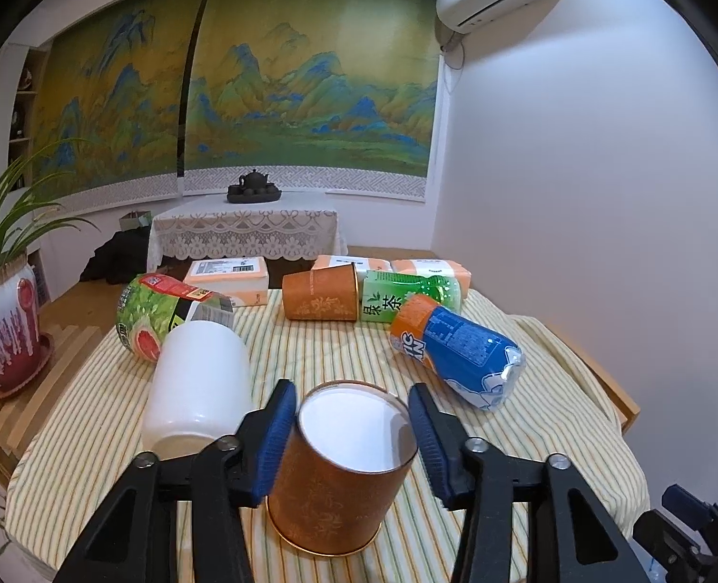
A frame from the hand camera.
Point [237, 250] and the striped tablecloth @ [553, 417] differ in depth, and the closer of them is the striped tablecloth @ [553, 417].
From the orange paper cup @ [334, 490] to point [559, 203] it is 111.2cm.
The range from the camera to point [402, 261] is 45.5cm.
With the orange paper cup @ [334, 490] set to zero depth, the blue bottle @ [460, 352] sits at 14.3cm.
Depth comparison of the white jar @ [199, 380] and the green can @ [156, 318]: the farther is the green can.
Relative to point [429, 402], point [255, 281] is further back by 25.9cm.
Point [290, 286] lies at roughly 32.7cm from the camera.
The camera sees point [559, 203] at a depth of 83.3cm.
